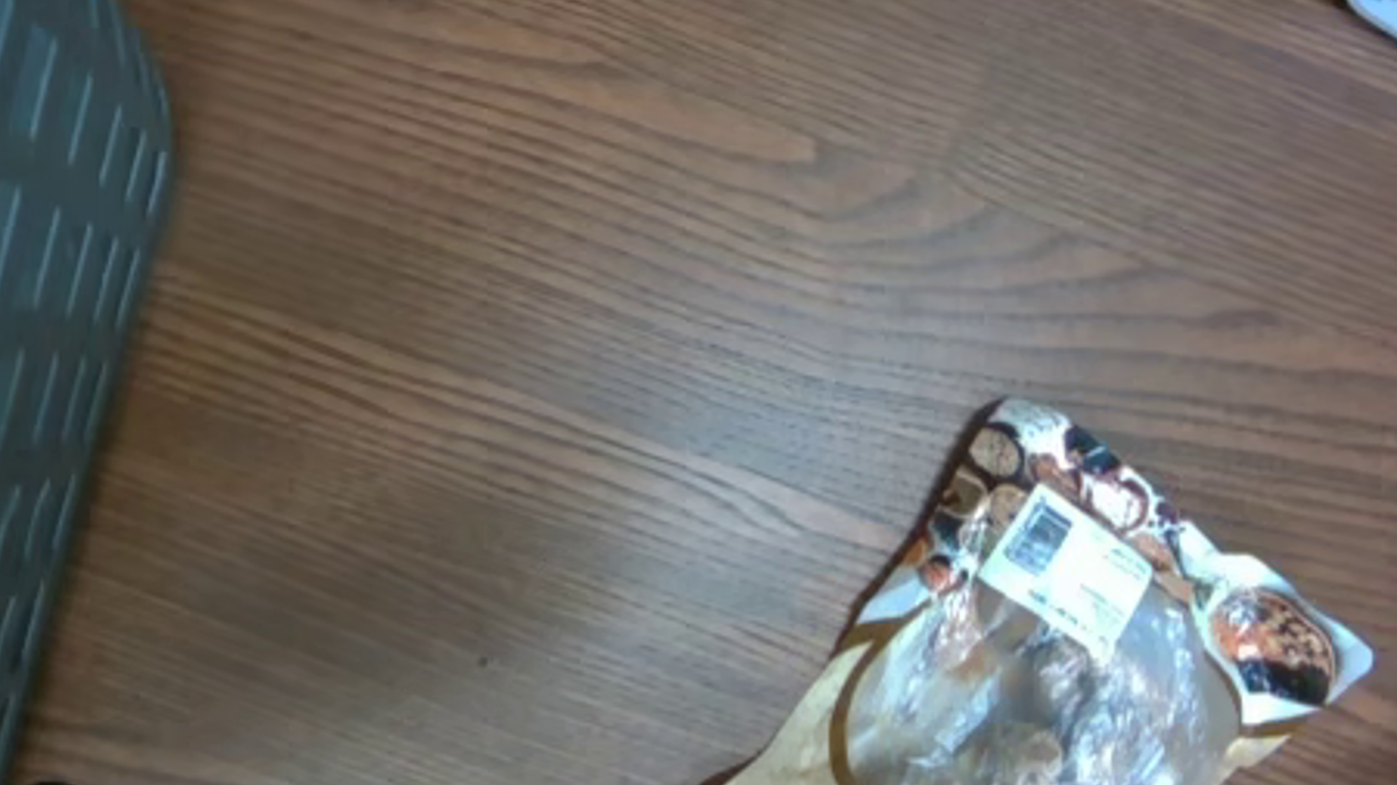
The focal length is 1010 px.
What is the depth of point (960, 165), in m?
0.369
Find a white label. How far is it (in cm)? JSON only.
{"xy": [1066, 569], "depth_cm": 34.6}
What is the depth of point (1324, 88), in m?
0.373
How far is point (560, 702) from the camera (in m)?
0.373
